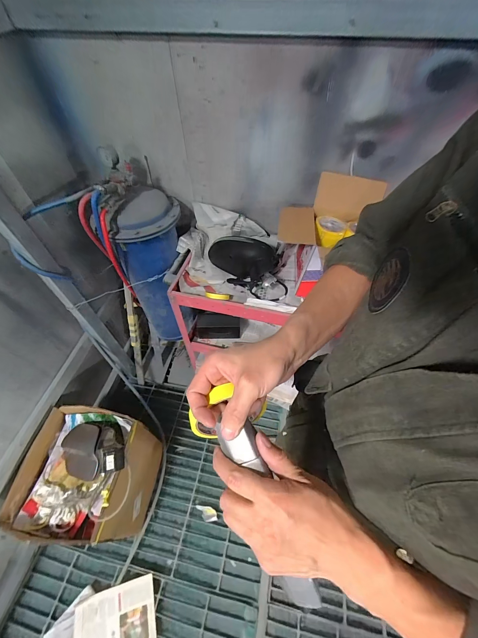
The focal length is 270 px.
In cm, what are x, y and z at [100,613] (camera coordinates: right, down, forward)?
(-49.5, 104.8, 94.8)

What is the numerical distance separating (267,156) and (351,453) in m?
0.855

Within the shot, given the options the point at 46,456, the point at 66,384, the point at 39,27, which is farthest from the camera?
the point at 66,384

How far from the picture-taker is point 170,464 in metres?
1.227

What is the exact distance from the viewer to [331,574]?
0.229m

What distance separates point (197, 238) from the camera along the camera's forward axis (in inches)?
39.44

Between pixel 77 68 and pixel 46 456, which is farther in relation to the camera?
pixel 46 456

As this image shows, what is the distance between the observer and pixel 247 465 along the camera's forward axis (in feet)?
0.841

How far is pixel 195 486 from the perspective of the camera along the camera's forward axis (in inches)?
46.74

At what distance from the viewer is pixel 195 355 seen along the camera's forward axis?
1168 mm

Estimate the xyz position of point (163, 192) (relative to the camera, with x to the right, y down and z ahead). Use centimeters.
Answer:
(-26.9, -45.1, 94.4)

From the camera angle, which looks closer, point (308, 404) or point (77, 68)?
point (308, 404)

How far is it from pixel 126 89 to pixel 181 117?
181 millimetres

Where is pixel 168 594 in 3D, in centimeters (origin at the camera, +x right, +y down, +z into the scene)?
(-26.2, 102.8, 99.3)

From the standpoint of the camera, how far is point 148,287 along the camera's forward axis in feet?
3.371

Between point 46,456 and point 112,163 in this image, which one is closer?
point 112,163

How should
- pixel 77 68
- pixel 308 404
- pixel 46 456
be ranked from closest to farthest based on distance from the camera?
1. pixel 308 404
2. pixel 77 68
3. pixel 46 456

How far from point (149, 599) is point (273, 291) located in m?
1.207

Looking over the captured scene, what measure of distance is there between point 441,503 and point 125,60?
1.097 metres

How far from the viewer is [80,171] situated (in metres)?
0.983

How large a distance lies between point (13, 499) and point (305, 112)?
1.412 metres

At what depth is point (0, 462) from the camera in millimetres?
832

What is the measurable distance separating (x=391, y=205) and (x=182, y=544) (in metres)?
1.360
